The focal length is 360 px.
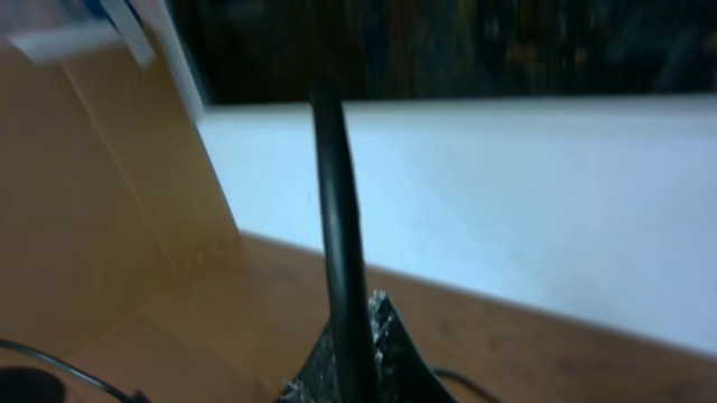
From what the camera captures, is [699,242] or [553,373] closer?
[699,242]

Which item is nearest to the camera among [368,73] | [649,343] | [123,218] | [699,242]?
[699,242]

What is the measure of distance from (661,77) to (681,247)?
23.5cm

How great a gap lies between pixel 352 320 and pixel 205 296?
940mm

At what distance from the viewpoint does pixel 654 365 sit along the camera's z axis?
1.789 ft

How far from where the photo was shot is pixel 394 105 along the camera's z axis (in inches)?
27.65

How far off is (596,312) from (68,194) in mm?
1080

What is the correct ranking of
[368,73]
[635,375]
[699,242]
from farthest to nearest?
[368,73] → [635,375] → [699,242]

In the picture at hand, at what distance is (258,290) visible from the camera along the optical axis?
0.883 m

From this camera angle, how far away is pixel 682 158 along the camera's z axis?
17.82 inches

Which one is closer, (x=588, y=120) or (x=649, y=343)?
(x=588, y=120)

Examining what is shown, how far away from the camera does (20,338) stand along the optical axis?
0.769 meters

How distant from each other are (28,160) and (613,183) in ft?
3.471

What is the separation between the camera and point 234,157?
97.3 centimetres

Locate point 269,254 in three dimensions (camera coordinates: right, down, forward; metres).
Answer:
(-0.236, 0.151, 1.005)

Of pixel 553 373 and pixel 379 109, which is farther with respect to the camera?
pixel 379 109

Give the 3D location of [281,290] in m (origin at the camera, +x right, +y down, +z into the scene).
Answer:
(-0.175, 0.216, 0.866)

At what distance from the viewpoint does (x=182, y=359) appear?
2.425 feet

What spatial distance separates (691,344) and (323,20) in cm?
85.4

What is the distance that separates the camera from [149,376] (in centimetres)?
71.5

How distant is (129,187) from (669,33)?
1.069 m

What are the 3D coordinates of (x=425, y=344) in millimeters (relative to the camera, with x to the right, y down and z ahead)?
(127, 262, 658)

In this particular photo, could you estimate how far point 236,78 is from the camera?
3.130ft
